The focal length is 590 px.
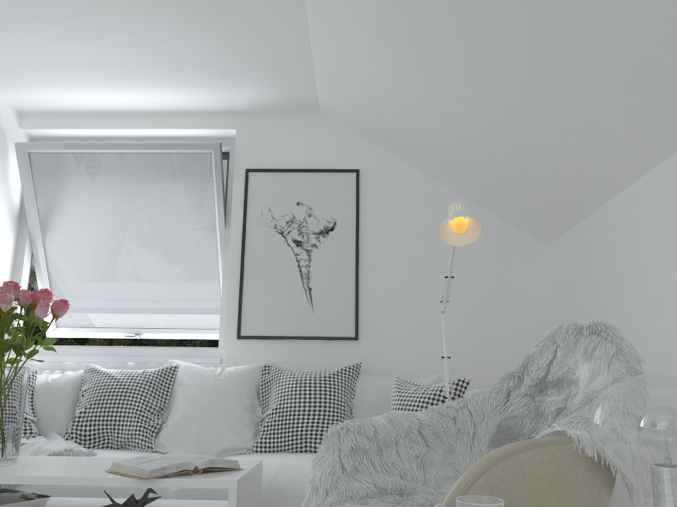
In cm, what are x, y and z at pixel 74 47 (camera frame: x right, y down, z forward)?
(-138, -108, 307)

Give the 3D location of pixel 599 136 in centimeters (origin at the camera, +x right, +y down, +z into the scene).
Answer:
(103, -46, 231)

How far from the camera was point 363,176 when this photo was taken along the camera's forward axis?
145 inches

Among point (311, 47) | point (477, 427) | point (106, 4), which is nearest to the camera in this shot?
point (477, 427)

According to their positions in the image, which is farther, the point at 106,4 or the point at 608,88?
the point at 106,4

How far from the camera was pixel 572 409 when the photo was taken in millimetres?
1545

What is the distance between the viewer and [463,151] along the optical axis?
310cm

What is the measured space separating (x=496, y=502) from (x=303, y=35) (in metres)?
2.58

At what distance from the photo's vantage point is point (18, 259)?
3784mm

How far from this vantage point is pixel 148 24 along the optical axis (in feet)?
9.40

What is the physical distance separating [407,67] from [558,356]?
1536 millimetres

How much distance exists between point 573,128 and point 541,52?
423mm

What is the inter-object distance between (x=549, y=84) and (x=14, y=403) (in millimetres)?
2187

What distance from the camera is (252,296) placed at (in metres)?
3.54

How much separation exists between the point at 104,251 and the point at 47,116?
956mm

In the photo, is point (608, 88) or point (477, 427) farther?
point (608, 88)

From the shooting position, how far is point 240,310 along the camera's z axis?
3515mm

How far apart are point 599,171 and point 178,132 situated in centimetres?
259

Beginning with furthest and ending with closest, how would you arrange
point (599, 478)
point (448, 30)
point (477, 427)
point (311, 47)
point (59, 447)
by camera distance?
point (311, 47), point (59, 447), point (448, 30), point (477, 427), point (599, 478)

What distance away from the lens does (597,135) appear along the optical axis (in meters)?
2.31

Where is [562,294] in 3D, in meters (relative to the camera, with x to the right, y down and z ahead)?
(1.26, 0.23, 3.31)

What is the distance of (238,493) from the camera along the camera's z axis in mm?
1659
